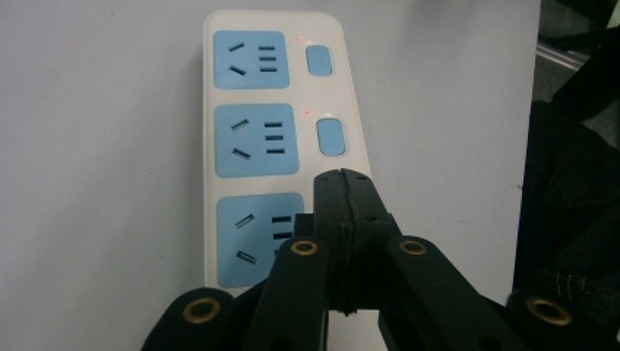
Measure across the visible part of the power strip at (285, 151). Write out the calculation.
Physical span ~ 6.7 cm
Endpoints: (205, 153), (364, 151)
Apparent span = sqrt((364 - 205)**2 + (153 - 151)**2) = 159 px
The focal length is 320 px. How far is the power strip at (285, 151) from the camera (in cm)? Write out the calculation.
Depth = focal length * physical span / apparent span = 320 * 6.7 / 159 = 13.5 cm
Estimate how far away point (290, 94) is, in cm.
14.3
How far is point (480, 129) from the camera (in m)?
0.18
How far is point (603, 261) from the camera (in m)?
0.25
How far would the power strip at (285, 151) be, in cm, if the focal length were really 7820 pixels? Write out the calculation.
Depth = focal length * physical span / apparent span = 7820 * 6.7 / 159 = 329.5 cm
